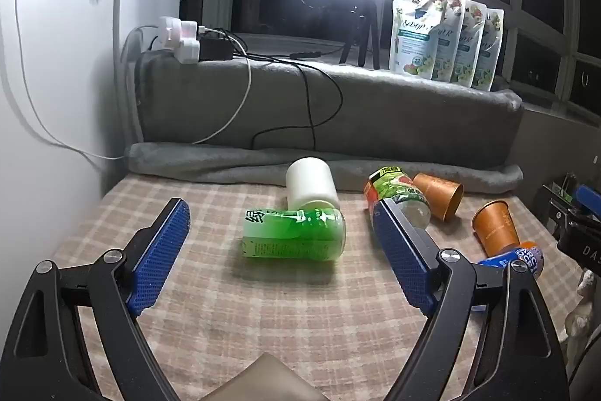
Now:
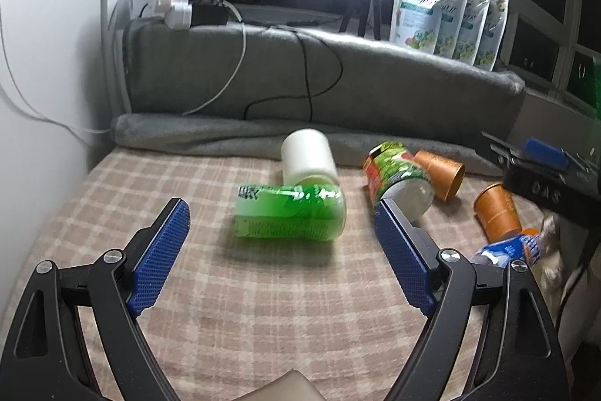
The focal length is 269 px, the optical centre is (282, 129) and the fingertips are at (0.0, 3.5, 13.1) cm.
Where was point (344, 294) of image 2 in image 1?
[344, 309]
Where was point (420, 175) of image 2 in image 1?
[417, 198]
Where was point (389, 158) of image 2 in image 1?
[388, 182]
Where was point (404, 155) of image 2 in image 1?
[402, 179]
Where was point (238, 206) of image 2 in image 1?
[245, 229]
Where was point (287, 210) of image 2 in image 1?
[291, 232]
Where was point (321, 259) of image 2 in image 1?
[323, 278]
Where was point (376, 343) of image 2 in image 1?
[374, 353]
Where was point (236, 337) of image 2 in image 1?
[242, 347]
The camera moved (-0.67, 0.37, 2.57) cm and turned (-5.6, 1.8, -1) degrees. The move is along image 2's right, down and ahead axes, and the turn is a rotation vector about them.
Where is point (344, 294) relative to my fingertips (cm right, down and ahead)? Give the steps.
Same point in image 1: (344, 309)
Lens distortion: too large to triangulate
Depth ~ 23.0 cm
Right of the camera ~ 6.3 cm
Down from the camera ~ 16.7 cm
From the fingertips = (right, down, depth) - fingertips = (6.3, 16.7, 23.0) - (0.0, 3.5, 13.1) = (6.3, 13.2, 9.9) cm
Between the fingers? no
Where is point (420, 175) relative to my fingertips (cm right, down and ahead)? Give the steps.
Same point in image 1: (417, 198)
Lens distortion: noticeable, but triangulation still works here
Corrected for the turn = (417, 198) rotated by (5.6, -1.8, 1) degrees = (403, 172)
Shift in x = 403 - 420 = -17 px
Pixels from centre = 403 - 282 = 121 px
Depth = (focal length * move right - pixels from centre * move ahead) / shift = (269 * (-0.67) - 121 * 2.57) / (-17) = (-180.23 - 310.97) / (-17) = -491.2 / (-17) = 28.9 cm
Right of the camera ~ 16.6 cm
Down from the camera ~ 5.6 cm
From the fingertips = (right, down, depth) - fingertips = (16.6, 5.6, 28.9) - (0.0, 3.5, 13.1) = (16.6, 2.1, 15.8) cm
Between the fingers? no
